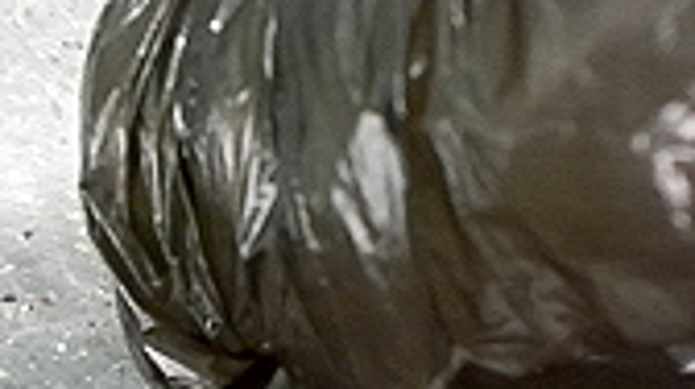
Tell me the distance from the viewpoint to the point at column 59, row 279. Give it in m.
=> approximately 0.188 m
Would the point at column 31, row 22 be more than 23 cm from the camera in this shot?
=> no
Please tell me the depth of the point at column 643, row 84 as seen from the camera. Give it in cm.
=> approximately 6.6 cm
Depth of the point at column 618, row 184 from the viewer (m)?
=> approximately 0.069 m
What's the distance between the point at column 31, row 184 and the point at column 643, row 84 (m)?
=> approximately 0.226 m
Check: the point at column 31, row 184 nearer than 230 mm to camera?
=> yes
